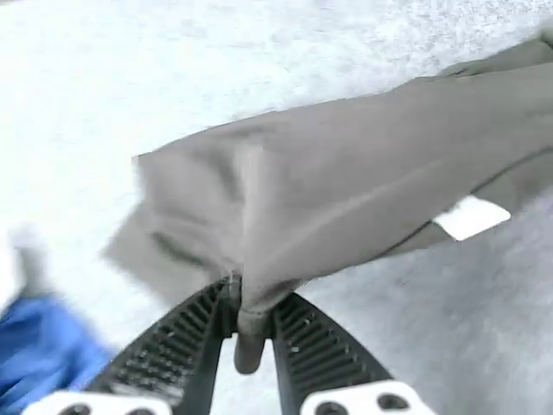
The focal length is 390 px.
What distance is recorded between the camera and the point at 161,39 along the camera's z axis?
0.329 metres

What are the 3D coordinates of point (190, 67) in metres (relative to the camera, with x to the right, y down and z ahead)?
(-0.063, -0.111, 0.322)

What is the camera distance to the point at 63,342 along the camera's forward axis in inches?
12.26

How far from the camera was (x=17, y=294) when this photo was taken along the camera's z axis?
1.051ft

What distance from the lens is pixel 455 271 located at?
283mm

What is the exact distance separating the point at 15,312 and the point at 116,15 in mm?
260

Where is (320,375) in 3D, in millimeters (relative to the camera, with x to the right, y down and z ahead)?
(9, 28, 65)

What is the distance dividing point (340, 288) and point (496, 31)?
226 mm

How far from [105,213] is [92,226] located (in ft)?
0.050

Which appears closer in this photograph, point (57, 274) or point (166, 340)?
point (166, 340)

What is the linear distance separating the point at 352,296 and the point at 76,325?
21.7 cm

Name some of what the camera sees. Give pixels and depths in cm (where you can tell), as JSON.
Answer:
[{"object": "black shirt", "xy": [346, 191]}, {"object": "white label", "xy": [471, 219]}, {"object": "blue garment", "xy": [43, 354], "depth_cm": 31.2}]

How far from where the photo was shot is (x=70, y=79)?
33.7 centimetres

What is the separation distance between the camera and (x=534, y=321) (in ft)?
0.899

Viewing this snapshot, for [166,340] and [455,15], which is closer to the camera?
[166,340]

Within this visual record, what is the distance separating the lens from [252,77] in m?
0.314

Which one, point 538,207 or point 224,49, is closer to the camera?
point 538,207

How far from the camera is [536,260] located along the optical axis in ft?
0.910
